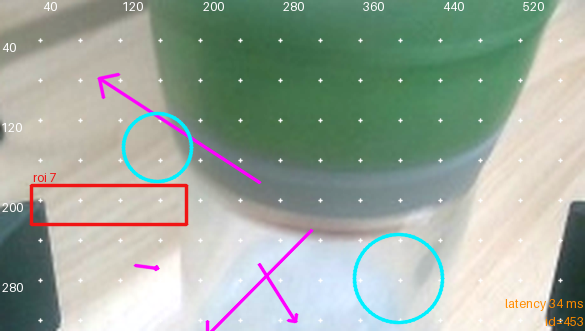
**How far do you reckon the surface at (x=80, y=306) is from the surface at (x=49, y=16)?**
0.199 metres

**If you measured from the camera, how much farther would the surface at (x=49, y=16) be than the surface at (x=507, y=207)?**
0.081 metres

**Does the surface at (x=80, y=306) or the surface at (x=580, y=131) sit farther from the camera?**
the surface at (x=580, y=131)

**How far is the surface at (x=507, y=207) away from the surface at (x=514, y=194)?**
0.010 metres

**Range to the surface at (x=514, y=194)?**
0.241 metres

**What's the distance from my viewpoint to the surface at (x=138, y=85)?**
0.275 metres

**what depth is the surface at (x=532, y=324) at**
0.194 metres

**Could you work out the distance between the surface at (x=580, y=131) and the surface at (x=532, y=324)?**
0.122 metres

